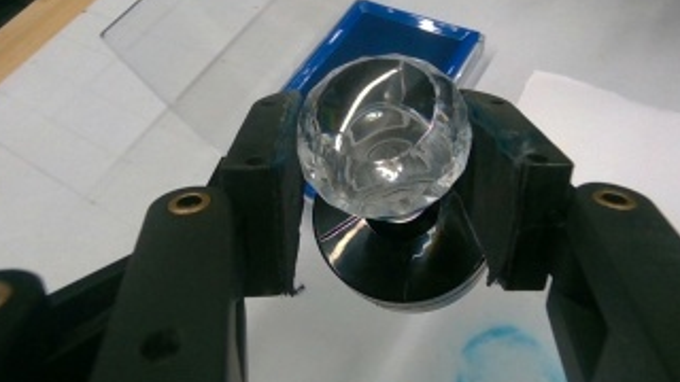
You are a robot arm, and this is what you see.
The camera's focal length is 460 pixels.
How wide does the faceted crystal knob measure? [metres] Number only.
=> 0.035
